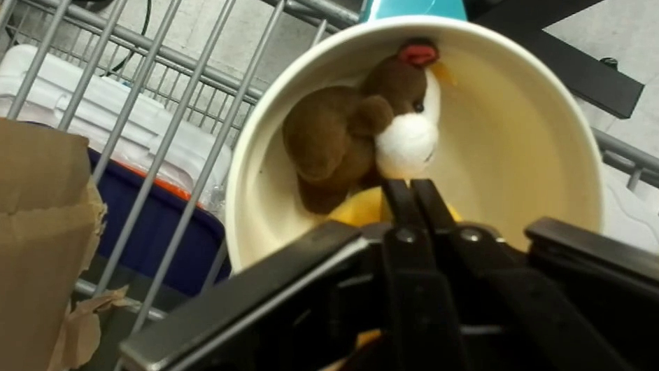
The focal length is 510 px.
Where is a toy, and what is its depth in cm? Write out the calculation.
Position in the image: (359, 131)
Opposite edges: (291, 160), (440, 97)
Span in pixels = sqrt((440 - 291)**2 + (160 - 97)**2) = 162 px
Actual span ~ 6.0 cm
Distance from the camera = focal length * actual span / span in pixels = 510 * 6.0 / 162 = 18.9 cm
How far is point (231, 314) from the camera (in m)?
0.097
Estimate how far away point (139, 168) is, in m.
0.594
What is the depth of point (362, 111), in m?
0.176
